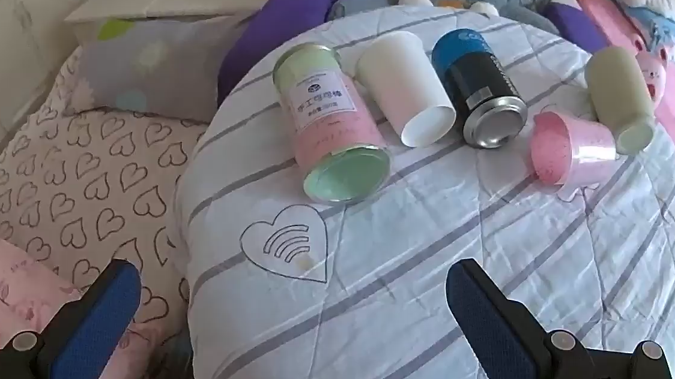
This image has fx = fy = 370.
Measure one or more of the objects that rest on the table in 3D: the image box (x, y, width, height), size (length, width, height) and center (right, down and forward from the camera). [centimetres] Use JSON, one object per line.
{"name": "pink and green can", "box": [273, 43, 118, 160], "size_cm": [12.7, 6.1, 6.1], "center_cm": [-1.1, -5.4, 29.1]}

